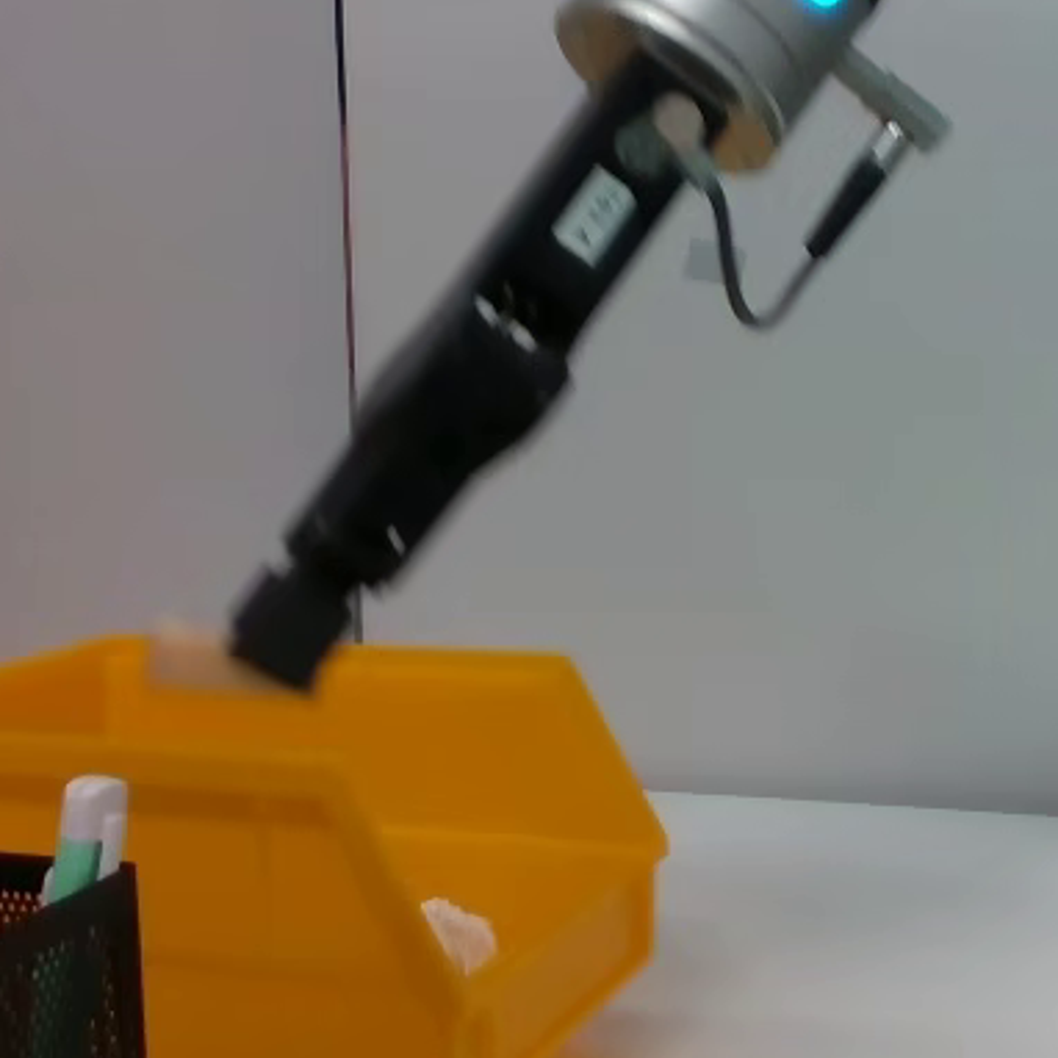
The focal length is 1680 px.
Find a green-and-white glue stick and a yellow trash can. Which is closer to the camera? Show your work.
Green-and-white glue stick: at (81, 837), depth ≈ 37.5 cm
Yellow trash can: at (314, 854), depth ≈ 43.9 cm
Compare the depths: 37.5 < 43.9
Closer: green-and-white glue stick
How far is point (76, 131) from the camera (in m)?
0.835
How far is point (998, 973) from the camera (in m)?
0.602
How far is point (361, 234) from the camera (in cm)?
88.9
